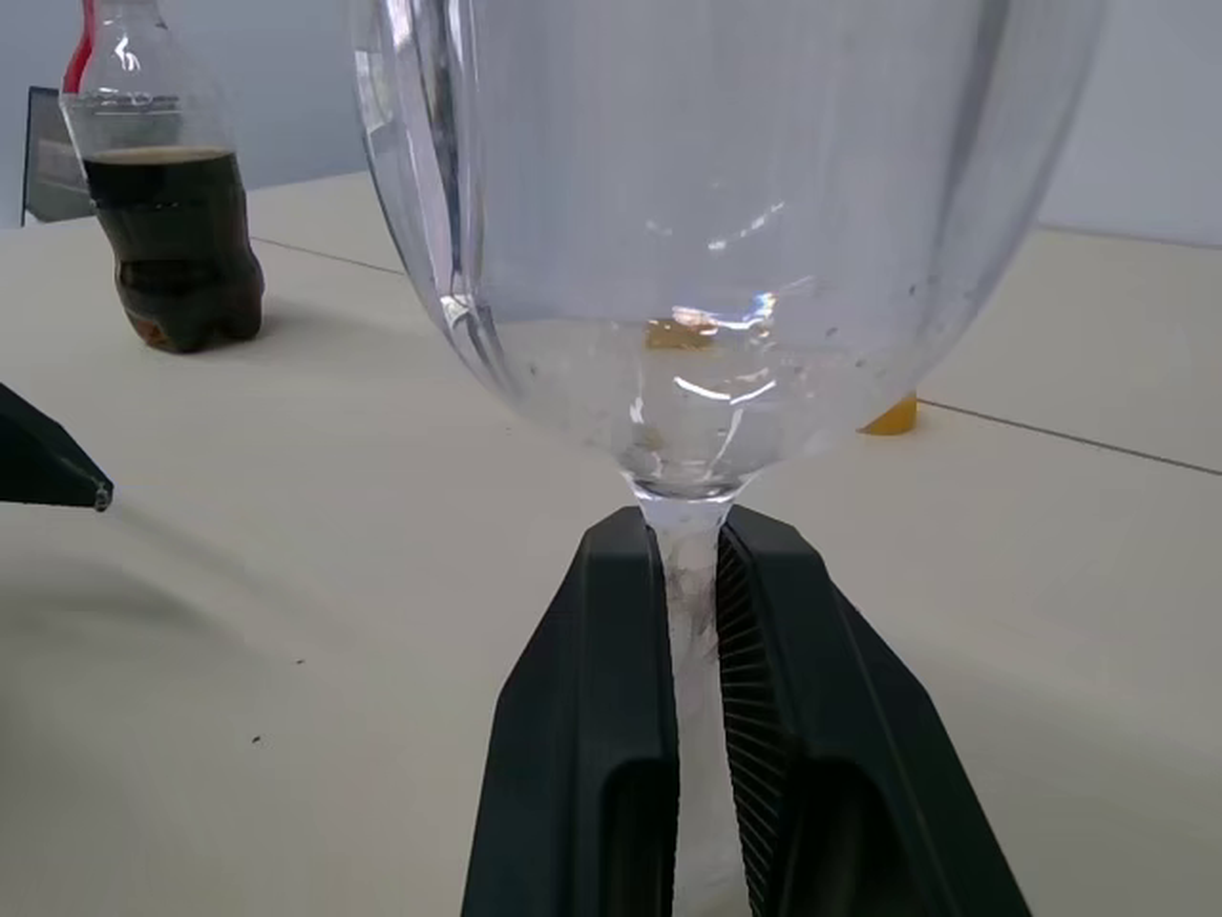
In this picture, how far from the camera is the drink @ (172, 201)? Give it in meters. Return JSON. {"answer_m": 0.319}
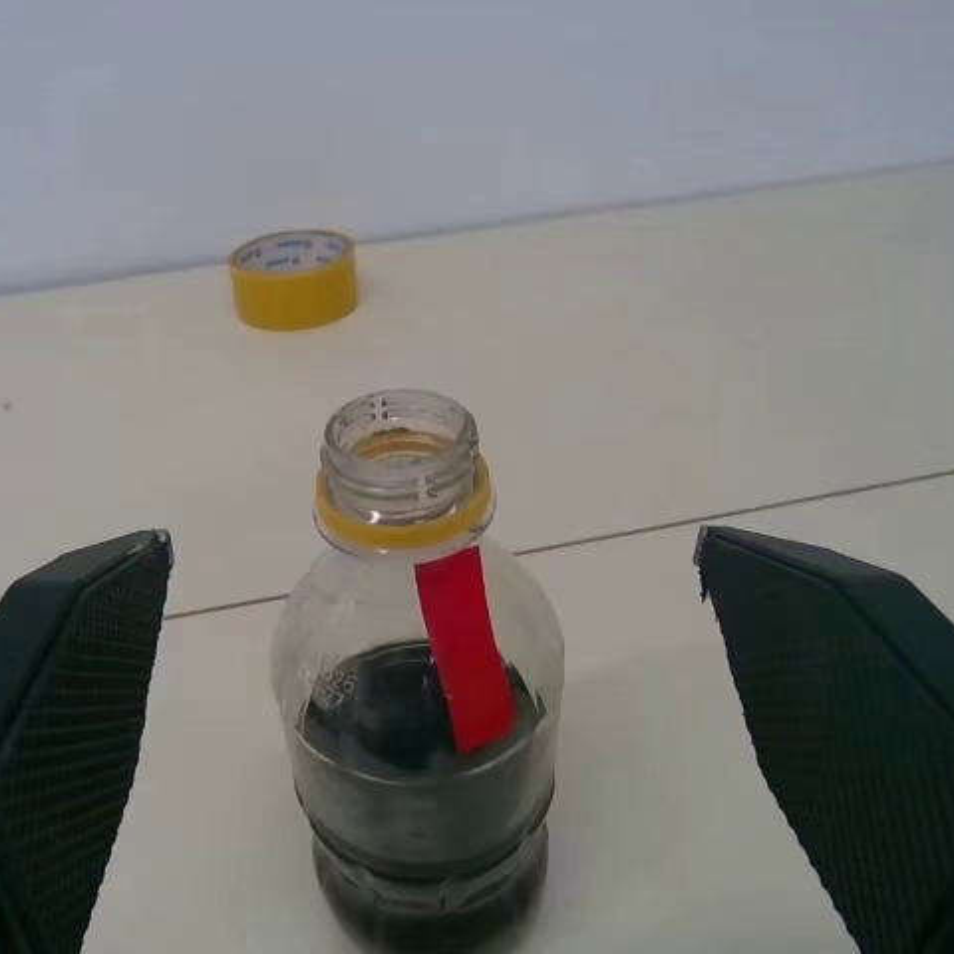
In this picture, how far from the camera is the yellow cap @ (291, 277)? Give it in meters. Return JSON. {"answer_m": 0.494}
